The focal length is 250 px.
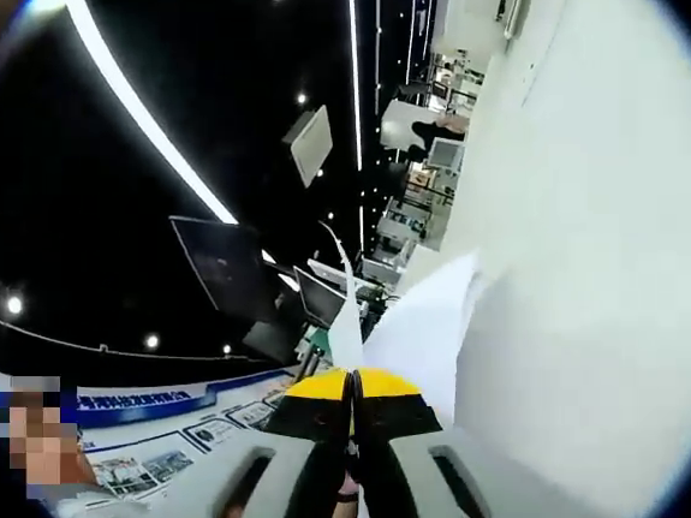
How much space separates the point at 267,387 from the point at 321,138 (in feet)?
13.66

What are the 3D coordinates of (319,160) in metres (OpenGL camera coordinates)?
(-0.404, 1.486, -3.608)

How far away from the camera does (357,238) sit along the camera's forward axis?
551.2 centimetres

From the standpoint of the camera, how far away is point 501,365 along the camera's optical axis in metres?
0.14

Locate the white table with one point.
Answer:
(602, 206)

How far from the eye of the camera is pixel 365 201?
536.3cm

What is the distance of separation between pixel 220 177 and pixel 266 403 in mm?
3097

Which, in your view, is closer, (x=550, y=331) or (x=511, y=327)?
(x=550, y=331)

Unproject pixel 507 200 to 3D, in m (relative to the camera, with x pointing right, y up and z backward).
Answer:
(0.185, 0.067, -0.241)

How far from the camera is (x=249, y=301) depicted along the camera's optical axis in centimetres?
101.8

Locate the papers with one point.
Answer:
(428, 323)

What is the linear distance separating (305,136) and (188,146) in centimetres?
159.2

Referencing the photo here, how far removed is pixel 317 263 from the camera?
12.856ft

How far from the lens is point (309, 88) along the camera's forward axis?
298.8 centimetres

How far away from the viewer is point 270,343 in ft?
5.19

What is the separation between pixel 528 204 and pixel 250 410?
3457mm

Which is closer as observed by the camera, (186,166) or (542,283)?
(542,283)

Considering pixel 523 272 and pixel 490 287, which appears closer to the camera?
pixel 523 272

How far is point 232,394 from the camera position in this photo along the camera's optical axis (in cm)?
284.4
